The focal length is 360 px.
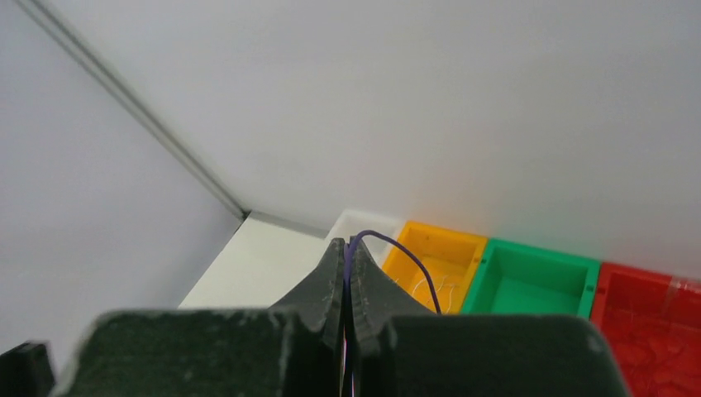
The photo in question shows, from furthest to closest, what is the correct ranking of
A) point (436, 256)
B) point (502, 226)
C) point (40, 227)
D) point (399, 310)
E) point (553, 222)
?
point (40, 227), point (436, 256), point (502, 226), point (553, 222), point (399, 310)

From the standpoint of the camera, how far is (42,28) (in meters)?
0.558

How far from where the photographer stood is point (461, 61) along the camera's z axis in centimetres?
29.2

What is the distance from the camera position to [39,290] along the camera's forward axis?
0.593m

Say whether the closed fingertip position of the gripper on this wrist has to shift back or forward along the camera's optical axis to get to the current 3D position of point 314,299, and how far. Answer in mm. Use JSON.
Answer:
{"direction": "back", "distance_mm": 67}

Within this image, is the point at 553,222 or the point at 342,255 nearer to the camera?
the point at 342,255

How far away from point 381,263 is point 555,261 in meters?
0.215

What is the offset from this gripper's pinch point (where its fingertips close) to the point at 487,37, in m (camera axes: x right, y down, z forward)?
(0.107, -0.139, 0.117)

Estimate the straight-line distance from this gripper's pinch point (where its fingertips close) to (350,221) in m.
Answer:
0.446

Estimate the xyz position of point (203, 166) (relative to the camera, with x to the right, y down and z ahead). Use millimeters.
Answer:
(-320, -71, 791)

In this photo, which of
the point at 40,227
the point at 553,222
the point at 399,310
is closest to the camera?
the point at 399,310

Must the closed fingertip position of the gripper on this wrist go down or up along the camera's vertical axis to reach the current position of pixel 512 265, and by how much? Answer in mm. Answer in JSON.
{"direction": "down", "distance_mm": 68}

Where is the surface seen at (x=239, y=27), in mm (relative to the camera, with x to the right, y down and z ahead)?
(-120, -189, 393)

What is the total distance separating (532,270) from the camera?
439 millimetres

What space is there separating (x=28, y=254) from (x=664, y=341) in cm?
88.3

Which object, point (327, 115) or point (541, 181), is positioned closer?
point (541, 181)

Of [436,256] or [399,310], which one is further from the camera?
[436,256]

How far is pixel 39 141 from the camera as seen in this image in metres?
0.570

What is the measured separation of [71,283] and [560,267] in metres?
0.774

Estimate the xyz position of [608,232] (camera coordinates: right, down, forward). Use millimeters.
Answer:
(259, 34, 348)

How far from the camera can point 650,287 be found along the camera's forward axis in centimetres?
35.4

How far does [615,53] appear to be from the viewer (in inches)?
9.10

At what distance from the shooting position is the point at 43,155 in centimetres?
57.6

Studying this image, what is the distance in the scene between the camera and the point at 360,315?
7.2 cm

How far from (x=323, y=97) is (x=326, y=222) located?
1.061ft

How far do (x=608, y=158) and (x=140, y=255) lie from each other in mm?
779

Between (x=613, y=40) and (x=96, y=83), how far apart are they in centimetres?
73.5
